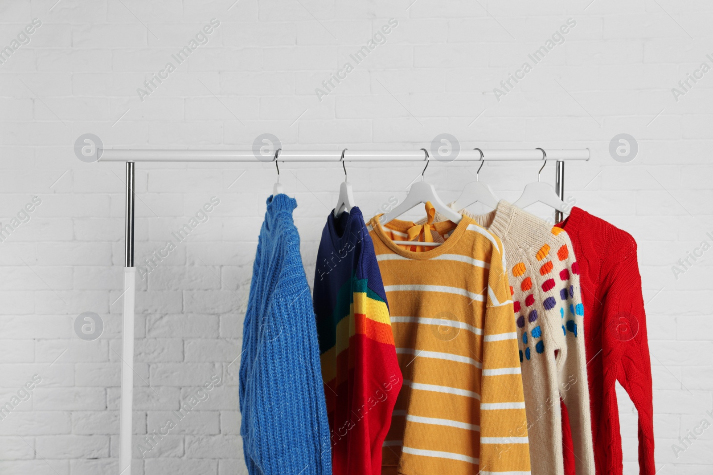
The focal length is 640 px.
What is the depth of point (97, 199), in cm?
241.8
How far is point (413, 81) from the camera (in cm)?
239.0
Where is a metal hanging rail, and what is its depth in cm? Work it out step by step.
Location: (337, 155)
Edges: (101, 155), (586, 155)
Apparent span = 586 − 101 = 485 px
Physical span ≈ 134.0 cm
Depth = focal length × physical span ÷ apparent span = 640 × 134.0 ÷ 485 = 176.8 cm
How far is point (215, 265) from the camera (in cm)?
243.5
